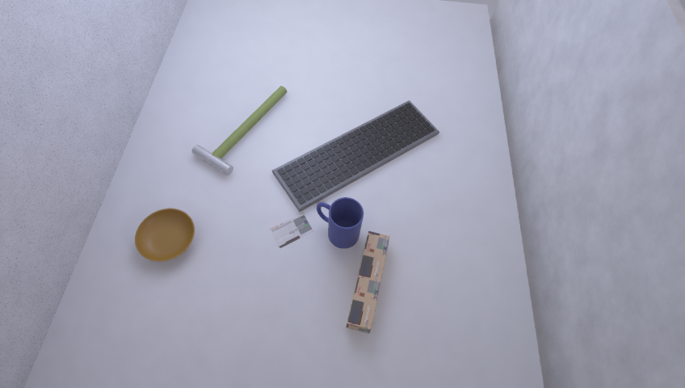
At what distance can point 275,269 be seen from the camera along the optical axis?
0.878m

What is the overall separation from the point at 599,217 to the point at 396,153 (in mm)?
468

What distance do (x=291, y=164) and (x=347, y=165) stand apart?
0.140 meters

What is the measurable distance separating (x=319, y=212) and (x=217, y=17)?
780 millimetres

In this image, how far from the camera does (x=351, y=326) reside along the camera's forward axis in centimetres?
80.5

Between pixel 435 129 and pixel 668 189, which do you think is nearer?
pixel 668 189

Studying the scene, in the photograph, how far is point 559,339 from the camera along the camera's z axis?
811 millimetres

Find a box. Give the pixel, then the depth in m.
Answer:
(368, 283), 0.829 m

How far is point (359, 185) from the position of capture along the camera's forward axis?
3.251ft

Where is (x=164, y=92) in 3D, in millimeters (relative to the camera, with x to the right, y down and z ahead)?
(-490, -279, 1106)

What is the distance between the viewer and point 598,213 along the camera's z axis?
0.724 metres

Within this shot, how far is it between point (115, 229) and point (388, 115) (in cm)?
72.1

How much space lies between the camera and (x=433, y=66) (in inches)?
47.38

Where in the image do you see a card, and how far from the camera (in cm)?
[291,230], 92.3 cm

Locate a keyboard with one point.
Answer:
(353, 154)

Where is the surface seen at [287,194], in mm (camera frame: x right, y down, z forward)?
(-133, 1, 967)

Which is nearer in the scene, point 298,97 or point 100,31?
point 100,31

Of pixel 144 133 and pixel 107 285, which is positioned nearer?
pixel 107 285

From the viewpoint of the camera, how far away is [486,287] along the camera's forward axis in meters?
0.880

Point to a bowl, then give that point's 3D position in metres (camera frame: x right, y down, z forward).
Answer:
(165, 234), at (-0.397, 0.091, 0.900)

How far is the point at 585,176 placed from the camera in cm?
77.6
